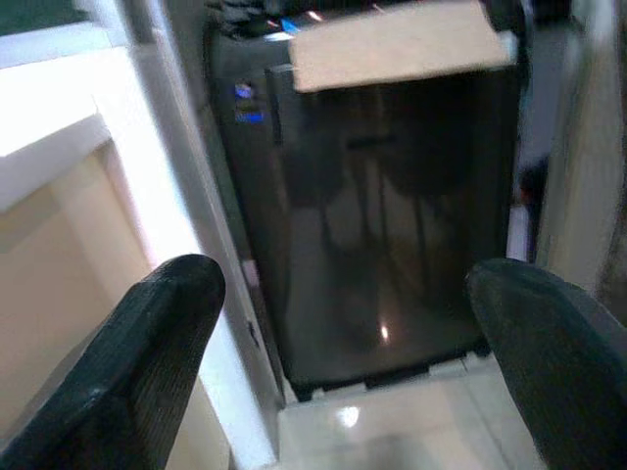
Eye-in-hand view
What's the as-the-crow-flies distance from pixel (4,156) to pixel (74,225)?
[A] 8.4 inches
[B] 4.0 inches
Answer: [B] 4.0 inches
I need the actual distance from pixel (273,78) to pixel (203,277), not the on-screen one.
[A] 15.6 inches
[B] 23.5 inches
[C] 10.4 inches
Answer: [B] 23.5 inches
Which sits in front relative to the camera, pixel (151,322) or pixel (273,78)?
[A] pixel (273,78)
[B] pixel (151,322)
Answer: [B] pixel (151,322)
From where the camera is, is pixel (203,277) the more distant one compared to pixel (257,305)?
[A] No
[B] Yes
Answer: [A] No
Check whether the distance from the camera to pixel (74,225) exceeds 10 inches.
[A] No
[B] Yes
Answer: [B] Yes
